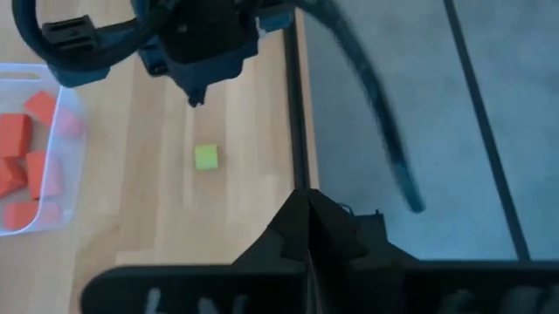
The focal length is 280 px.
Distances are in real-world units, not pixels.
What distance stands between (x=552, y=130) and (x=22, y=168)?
2265 mm

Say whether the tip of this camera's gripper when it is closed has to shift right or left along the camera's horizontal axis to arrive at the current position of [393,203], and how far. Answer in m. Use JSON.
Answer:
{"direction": "right", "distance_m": 0.527}

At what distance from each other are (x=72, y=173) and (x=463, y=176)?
1609 millimetres

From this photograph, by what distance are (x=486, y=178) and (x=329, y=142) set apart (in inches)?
33.80

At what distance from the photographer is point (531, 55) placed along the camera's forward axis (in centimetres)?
172.3

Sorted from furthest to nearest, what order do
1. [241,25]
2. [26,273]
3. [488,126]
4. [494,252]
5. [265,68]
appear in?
[488,126] > [494,252] > [265,68] > [26,273] > [241,25]

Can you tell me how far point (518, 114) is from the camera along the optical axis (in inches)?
62.36

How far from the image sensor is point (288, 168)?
0.429 m

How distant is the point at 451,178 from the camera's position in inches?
55.46

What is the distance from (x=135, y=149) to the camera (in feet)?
1.323

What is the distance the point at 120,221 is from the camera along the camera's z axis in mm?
375

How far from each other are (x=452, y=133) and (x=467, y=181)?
26.0 cm

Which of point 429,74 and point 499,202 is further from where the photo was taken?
point 429,74

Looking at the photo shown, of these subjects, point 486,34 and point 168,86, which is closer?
point 168,86

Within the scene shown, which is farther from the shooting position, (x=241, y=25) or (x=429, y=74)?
(x=429, y=74)

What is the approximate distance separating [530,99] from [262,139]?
76.24 inches

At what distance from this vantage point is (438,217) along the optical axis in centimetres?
133.9

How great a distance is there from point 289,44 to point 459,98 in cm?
146.4

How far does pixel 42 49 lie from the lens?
0.555ft

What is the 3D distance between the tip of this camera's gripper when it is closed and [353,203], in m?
1.225

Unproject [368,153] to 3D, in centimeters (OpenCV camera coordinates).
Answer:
(43.0, -1.4, 135.2)

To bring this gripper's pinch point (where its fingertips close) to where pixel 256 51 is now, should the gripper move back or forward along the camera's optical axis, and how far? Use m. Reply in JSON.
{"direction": "forward", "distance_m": 0.081}

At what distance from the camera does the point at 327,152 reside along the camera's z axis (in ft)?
4.305

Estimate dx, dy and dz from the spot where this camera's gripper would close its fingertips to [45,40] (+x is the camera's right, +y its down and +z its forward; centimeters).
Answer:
(-15.4, -9.0, 6.3)

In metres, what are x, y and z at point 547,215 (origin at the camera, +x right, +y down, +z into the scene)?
(1.389, 0.306, 1.441)

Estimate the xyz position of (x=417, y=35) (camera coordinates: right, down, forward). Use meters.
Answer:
(0.811, -0.707, 1.624)

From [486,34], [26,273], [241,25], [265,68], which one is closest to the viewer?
[241,25]
